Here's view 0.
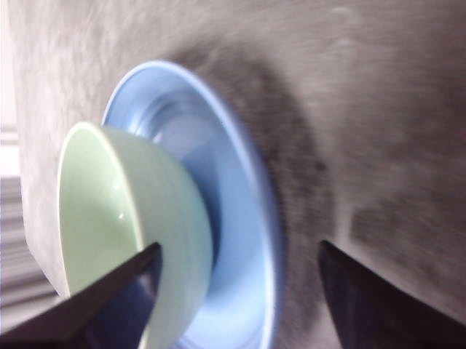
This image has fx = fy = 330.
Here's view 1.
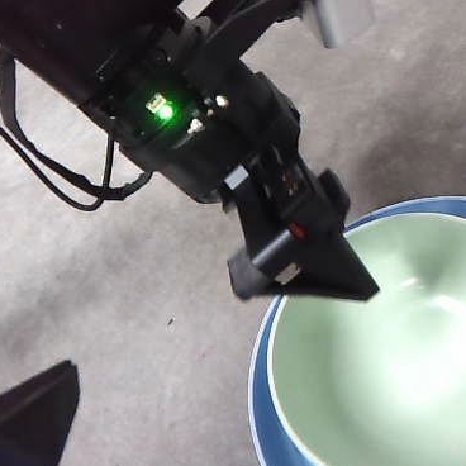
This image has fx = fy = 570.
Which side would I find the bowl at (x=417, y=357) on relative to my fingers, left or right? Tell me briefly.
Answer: For the bowl at (x=417, y=357), it's right.
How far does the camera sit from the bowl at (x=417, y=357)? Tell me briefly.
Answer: Estimated at 317 millimetres.
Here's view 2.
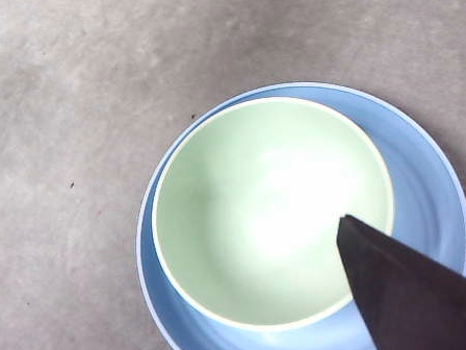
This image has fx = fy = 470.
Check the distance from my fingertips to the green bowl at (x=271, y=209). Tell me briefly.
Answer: Around 212 millimetres to the green bowl at (x=271, y=209).
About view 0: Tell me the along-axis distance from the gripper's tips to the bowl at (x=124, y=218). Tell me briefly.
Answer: That'd be 108 millimetres.
